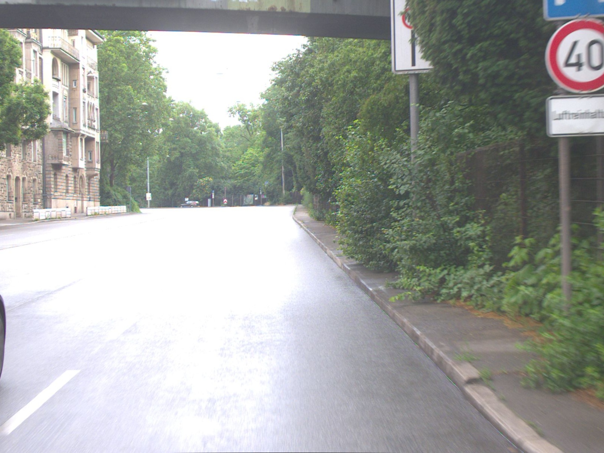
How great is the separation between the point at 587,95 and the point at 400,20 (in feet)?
28.6

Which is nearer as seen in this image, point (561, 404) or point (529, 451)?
point (529, 451)

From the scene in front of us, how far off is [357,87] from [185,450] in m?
21.5

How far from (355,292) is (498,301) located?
6256mm

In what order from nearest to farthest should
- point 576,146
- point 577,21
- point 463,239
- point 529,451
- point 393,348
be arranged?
point 529,451, point 577,21, point 576,146, point 393,348, point 463,239

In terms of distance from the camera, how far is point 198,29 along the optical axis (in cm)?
2350

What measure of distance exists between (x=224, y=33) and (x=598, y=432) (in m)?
16.7

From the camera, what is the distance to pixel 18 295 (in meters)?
20.6

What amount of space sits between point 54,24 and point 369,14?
569 cm

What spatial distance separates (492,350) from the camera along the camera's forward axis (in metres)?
12.0

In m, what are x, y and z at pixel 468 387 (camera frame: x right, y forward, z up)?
(1.33, 10.37, -1.28)

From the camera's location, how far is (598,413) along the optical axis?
8.91 metres

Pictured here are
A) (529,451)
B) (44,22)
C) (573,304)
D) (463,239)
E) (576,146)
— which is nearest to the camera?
(529,451)

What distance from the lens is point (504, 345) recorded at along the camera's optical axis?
1224 cm

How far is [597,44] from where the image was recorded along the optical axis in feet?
34.1

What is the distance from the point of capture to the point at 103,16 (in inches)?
868

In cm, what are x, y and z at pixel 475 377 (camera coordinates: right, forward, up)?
(139, 1041, -120)

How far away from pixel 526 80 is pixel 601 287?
6.22 ft

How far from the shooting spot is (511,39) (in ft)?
38.1

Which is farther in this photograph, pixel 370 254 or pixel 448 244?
pixel 370 254

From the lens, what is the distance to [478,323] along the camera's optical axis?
14.4 meters

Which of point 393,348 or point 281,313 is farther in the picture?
point 281,313

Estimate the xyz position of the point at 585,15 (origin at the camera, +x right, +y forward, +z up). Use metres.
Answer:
(2.27, 10.41, 1.68)
